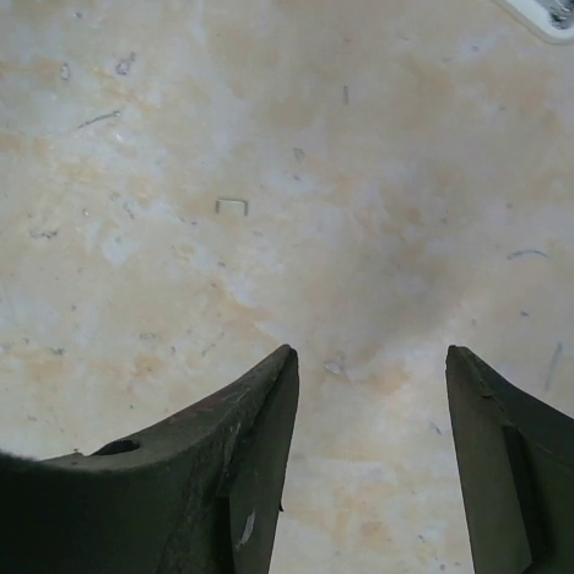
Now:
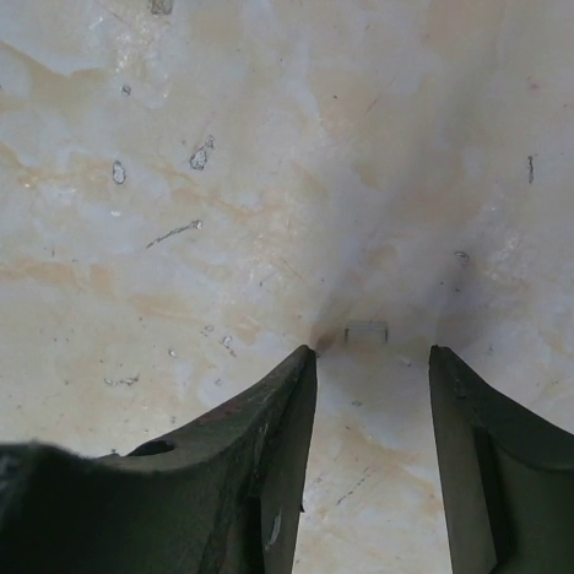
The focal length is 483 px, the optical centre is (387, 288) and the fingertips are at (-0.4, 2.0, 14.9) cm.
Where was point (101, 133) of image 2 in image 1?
[56, 42]
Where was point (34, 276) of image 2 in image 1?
out of view
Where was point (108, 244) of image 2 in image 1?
[49, 122]
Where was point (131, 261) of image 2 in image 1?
[65, 136]
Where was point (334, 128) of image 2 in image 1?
[217, 55]
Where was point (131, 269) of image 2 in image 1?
[64, 142]
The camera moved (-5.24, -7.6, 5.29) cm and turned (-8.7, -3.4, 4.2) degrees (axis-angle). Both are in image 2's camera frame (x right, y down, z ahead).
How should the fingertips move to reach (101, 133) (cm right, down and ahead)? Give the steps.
In image 1: (56, 42)
Lens distortion: small
Without the rotation = (56, 42) rotated by (8.7, 3.4, -4.2) degrees = (49, -20)
Parallax in y = -20 - 133 = -153 px
Pixels from centre = -20 - 288 = -308 px
Depth = (focal length * move down - pixels from centre * move ahead) / parallax = (483 * (-7.6) - (-308) * 5.29) / (-153) = (-3670.8 - (-1629.32)) / (-153) = -2041.48 / (-153) = 13.3 cm
Right of the camera = (x - centre x) * depth / focal length = (101 - 387) * 13.3 / 483 = -7.9 cm
Down from the camera = (y - centre y) * depth / focal length = (133 - 288) * 13.3 / 483 = -4.3 cm
From the fingertips = (right, down, depth) - fingertips = (-7.9, -4.3, 13.3) - (-0.4, 2.0, 14.9) = (-7.5, -6.3, -1.6) cm
Between the fingers? no
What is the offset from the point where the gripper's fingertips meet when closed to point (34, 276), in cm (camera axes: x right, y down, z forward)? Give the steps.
In image 1: out of view, so can't triangulate
Depth by eye ~ 14.7 cm
Right of the camera ~ -10.9 cm
Down from the camera ~ -0.4 cm
From the fingertips = (right, down, depth) - fingertips = (-10.9, -0.4, 14.7) - (-0.4, 2.0, 14.9) = (-10.5, -2.4, -0.2) cm
Between the fingers? no
